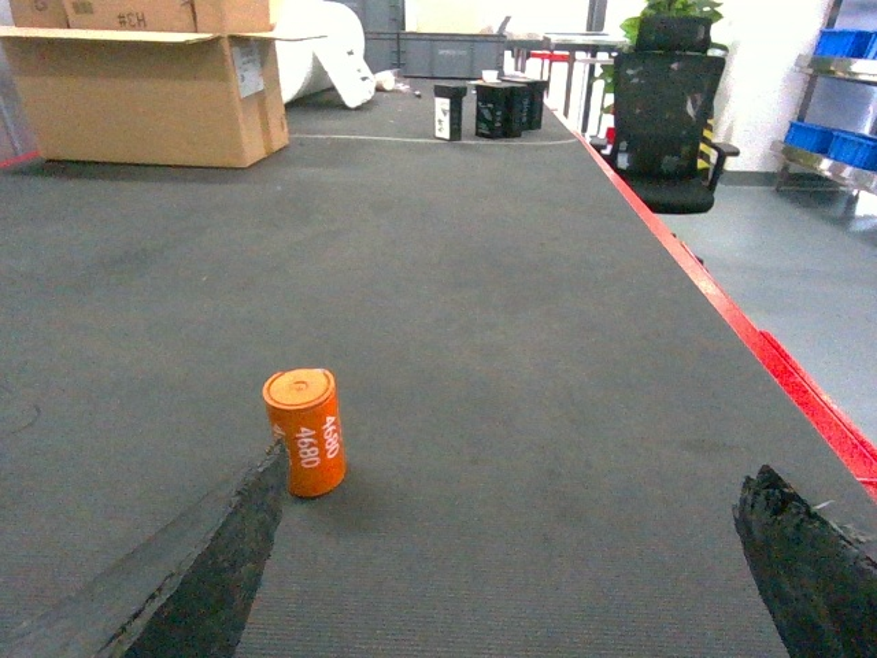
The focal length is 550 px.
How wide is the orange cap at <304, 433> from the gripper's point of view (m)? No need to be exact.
0.04 m
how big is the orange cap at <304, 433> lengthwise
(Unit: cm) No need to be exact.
9 cm
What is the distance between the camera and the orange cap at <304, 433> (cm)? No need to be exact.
34 cm
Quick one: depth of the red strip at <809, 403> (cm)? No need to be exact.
49 cm
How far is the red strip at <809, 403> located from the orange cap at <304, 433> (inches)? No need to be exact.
17 in
